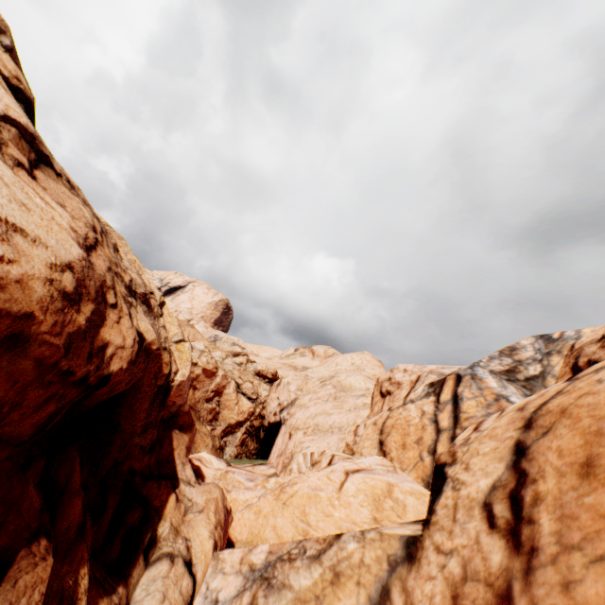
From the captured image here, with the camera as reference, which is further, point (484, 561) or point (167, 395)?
point (167, 395)

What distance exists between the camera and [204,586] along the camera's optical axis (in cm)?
879

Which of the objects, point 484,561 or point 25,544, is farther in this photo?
point 484,561

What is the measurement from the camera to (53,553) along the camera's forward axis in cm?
531

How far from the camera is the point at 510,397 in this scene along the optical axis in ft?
43.2

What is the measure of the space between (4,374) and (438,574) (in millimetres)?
8408

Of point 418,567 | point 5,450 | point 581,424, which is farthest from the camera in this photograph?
point 418,567

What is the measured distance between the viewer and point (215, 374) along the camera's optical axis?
30.4 m

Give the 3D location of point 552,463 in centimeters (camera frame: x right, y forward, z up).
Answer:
(447, 541, -288)

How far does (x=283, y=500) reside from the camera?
14531mm

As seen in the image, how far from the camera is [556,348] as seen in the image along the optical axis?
1505 cm

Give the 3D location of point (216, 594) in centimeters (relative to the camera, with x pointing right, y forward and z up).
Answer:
(-239, 834, -804)

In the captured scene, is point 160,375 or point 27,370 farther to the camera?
point 160,375

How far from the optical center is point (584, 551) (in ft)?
12.5

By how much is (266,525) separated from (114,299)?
1198 centimetres

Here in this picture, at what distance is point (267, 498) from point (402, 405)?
933 centimetres

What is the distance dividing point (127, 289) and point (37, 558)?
6.25 metres

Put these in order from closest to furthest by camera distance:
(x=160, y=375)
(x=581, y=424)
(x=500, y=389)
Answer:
(x=581, y=424) < (x=160, y=375) < (x=500, y=389)

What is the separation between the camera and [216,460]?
22.4 meters

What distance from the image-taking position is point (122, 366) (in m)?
6.88

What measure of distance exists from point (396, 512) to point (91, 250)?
47.3ft

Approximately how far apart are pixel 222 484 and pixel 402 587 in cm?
1568

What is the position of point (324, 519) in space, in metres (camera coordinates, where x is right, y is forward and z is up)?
(0.95, 12.95, -9.28)
